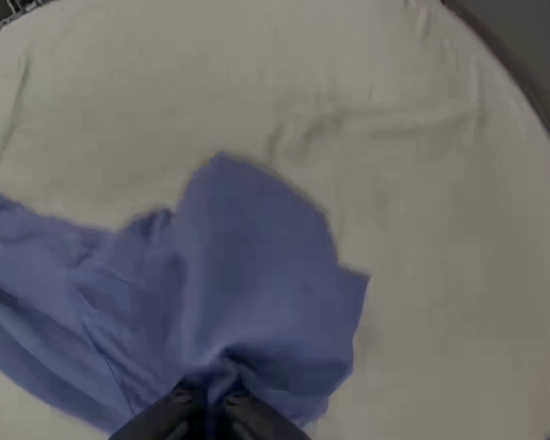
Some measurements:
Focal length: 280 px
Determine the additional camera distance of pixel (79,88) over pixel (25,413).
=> about 19.0 centimetres
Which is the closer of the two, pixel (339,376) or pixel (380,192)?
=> pixel (339,376)
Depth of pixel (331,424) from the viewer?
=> about 15.6 centimetres
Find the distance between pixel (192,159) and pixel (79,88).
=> about 26.4 centimetres
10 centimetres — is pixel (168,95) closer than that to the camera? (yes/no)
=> no
